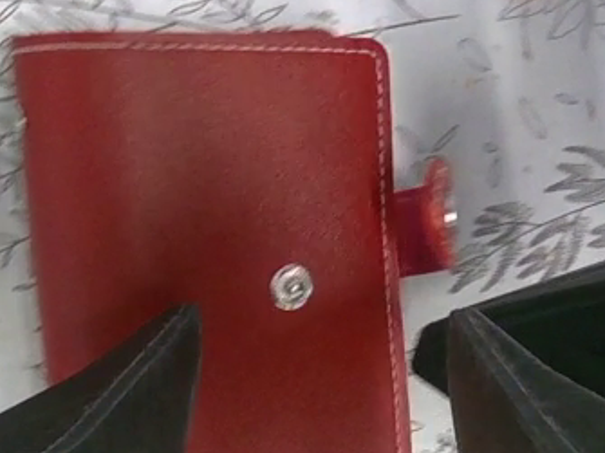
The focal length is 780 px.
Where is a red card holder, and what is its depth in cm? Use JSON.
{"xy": [206, 138], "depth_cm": 15.5}
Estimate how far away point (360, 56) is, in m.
0.173
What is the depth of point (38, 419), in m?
0.090
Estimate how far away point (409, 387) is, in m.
0.199
